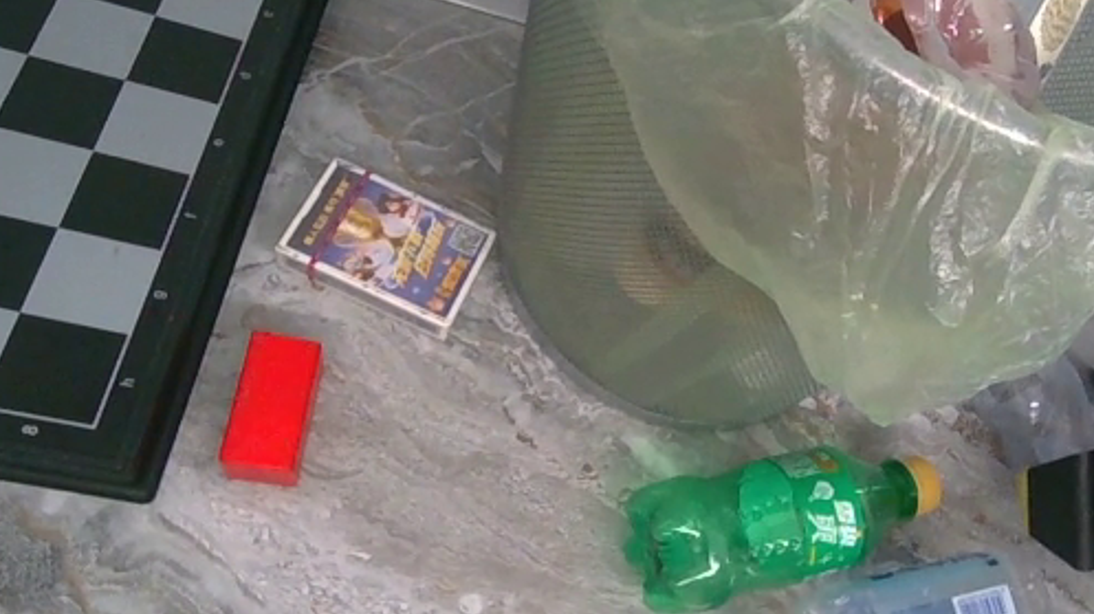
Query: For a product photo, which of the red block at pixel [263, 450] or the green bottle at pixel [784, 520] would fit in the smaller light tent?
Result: the red block
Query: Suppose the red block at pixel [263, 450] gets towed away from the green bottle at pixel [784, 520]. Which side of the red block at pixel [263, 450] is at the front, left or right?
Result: left
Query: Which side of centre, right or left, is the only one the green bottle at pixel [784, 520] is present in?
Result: right
